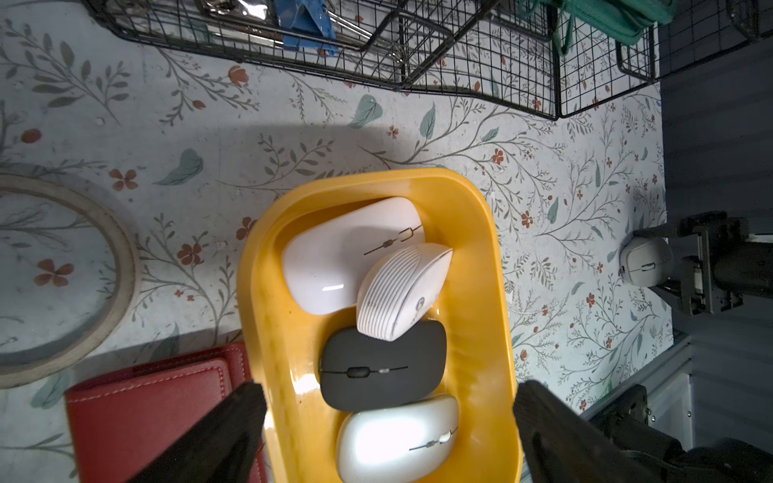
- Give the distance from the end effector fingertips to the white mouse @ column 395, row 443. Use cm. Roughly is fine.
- About 14 cm from the white mouse @ column 395, row 443.
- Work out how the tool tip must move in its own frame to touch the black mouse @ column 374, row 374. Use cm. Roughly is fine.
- Move 1 cm to the left, 8 cm down and 7 cm forward.
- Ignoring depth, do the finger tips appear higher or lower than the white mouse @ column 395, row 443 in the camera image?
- In the camera image, the finger tips appear higher than the white mouse @ column 395, row 443.
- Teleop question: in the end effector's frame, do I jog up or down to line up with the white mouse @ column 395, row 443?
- To aim directly at the white mouse @ column 395, row 443, the end effector must shift, in its own frame, down.
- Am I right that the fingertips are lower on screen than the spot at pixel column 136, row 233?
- Yes.
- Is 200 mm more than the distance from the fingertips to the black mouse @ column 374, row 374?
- Yes
